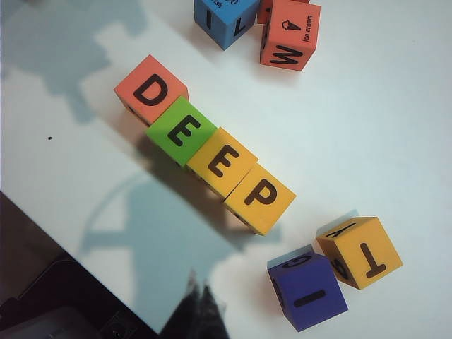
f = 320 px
**Question:** If this picture were rotated 90 degrees clockwise, which of the red-orange block seen at (291, 31) or the blue block seen at (305, 282) would be further left? Return JSON.
**Answer:** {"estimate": "the blue block"}

**Question:** Which would a vertical shutter slit moving right-to-left across the frame expose last, the yellow-orange block seen at (358, 247) or the green block seen at (181, 130)? Return JSON.
**Answer:** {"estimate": "the green block"}

**Question:** Sorting by position in the frame with the highest in the image listed first, which of the green block seen at (181, 130) or the yellow block seen at (259, 199) comes first? Return JSON.
**Answer:** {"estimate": "the green block"}

**Question:** Pick the item nearer the photo's left edge: the green block seen at (181, 130) or the red-orange block seen at (291, 31)? Return JSON.
**Answer:** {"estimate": "the green block"}

**Question:** If an object at the centre and the blue block seen at (305, 282) were listed from right to left, would the blue block seen at (305, 282) be listed before or after the centre object? Return JSON.
**Answer:** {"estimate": "before"}

**Question:** If the image is covered over from the bottom upward, is the green block seen at (181, 130) hidden before the yellow block seen at (259, 199)? Return JSON.
**Answer:** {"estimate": "no"}

